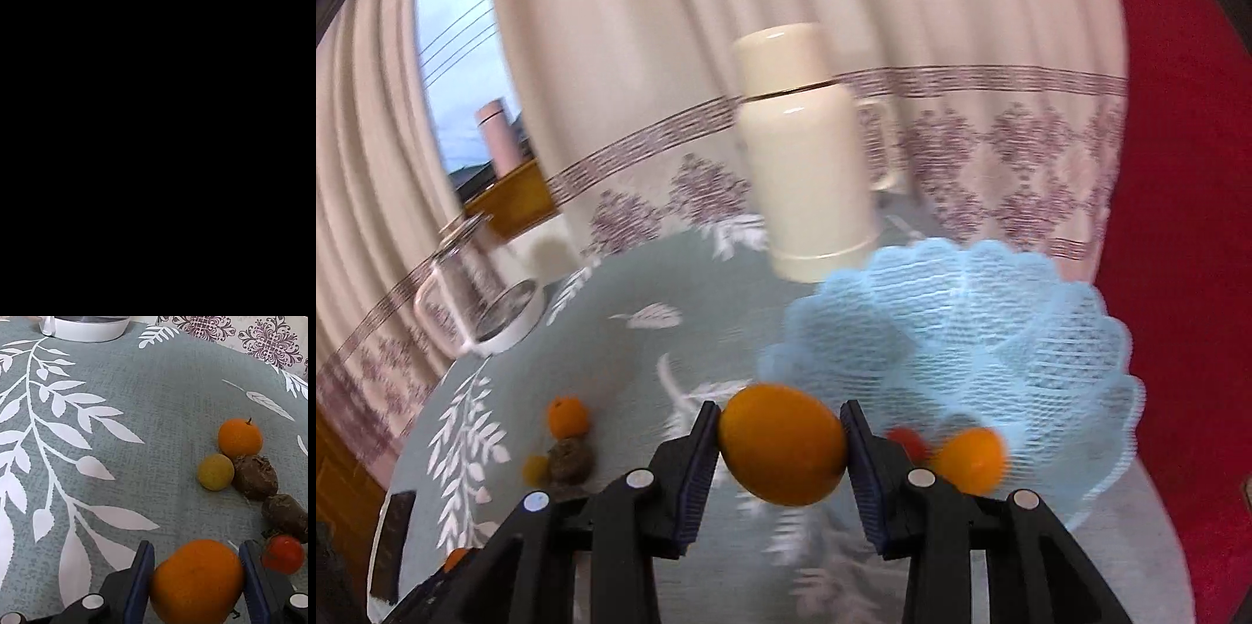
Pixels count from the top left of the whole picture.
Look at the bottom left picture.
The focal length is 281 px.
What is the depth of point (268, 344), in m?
0.551
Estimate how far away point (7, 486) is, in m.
0.146
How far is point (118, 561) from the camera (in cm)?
14.3
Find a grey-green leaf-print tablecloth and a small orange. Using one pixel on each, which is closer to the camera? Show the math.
Grey-green leaf-print tablecloth: at (14, 499), depth: about 14.2 cm
Small orange: at (240, 439), depth: about 23.5 cm
Comparison: 14.2 < 23.5
Closer: grey-green leaf-print tablecloth
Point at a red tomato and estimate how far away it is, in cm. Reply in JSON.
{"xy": [283, 553], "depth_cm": 16.2}
